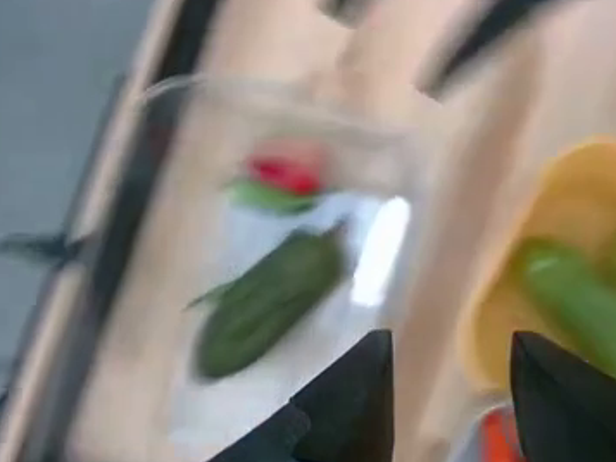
The camera sees the point at [609, 312] at a depth of 0.29 metres.
The distance between the camera and the point at [233, 252] comes out to 0.39 metres.
Of the point at [520, 247] and the point at [532, 407], the more remote from the camera is the point at [520, 247].
The z-distance from the camera to the point at [201, 381] is 0.39 metres.
In this image, the depth of the point at [608, 38] is roughly 0.35 metres.
The point at [506, 6] is at a depth of 0.15 metres.
The direct distance between the point at [609, 312] and the point at [233, 252] works out to 0.24 metres.
